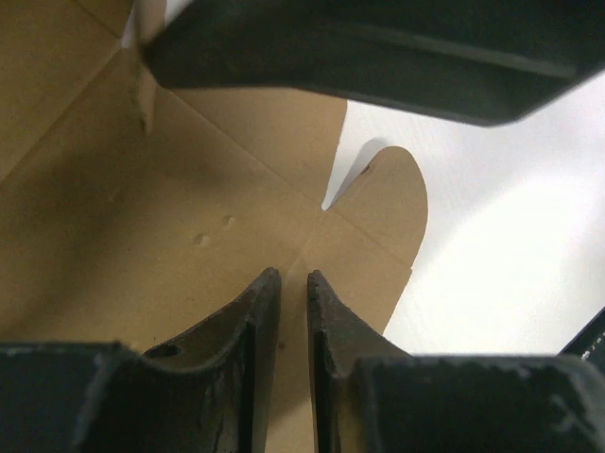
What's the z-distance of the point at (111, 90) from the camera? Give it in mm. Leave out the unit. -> 130
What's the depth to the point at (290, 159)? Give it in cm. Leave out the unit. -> 15.9
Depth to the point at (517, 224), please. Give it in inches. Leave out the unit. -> 8.5
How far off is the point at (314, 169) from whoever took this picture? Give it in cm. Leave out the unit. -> 16.3
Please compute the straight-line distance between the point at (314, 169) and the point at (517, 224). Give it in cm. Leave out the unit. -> 12.4
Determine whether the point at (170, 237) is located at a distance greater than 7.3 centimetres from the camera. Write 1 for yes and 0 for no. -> 1
